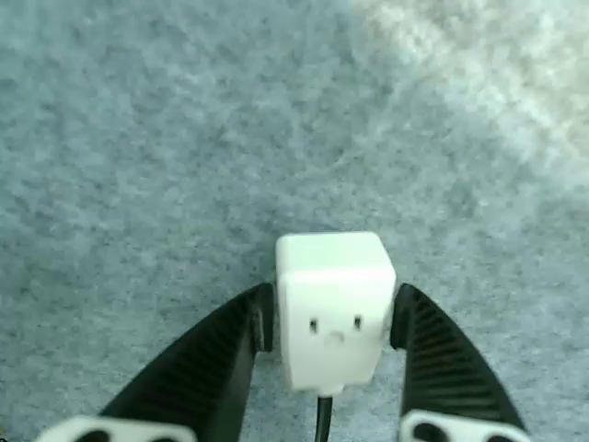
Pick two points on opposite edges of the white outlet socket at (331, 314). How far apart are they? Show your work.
Actual span ≈ 3.1 cm
Edges: (279, 316), (389, 312)
Span in the image = √((389 - 279)² + (316 - 312)²) = 110 px
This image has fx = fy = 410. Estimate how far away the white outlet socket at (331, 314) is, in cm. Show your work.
Depth = focal length × actual span / span in the image = 410 × 3.1 / 110 = 11.6 cm
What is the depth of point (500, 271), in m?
0.146
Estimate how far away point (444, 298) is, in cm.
15.4
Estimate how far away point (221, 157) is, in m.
0.122
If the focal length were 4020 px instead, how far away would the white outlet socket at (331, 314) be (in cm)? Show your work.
Depth = focal length × actual span / span in the image = 4020 × 3.1 / 110 = 113.3 cm
